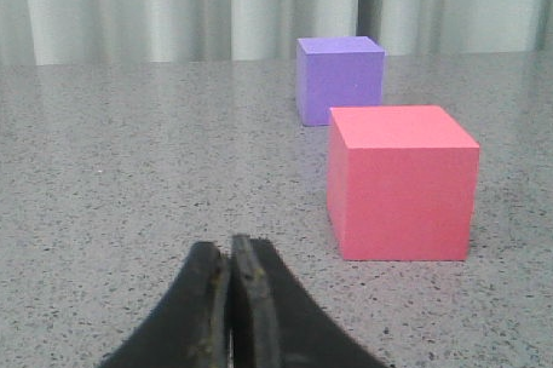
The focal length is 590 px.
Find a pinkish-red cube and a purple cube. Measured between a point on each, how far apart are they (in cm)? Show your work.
Pinkish-red cube: pixel (403, 160), depth ≈ 27.6 cm
Purple cube: pixel (339, 68), depth ≈ 46.3 cm
Difference in the image plane ≈ 6.7 cm
Depth difference = 46.3 - 27.6 = 18.7 cm
Straight-line distance = √(difference in the image plane² + depth difference²) = √(6.7² + 18.7²) = 19.9 cm
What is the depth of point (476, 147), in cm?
27.2
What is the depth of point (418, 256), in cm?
29.4
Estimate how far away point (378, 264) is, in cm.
29.3
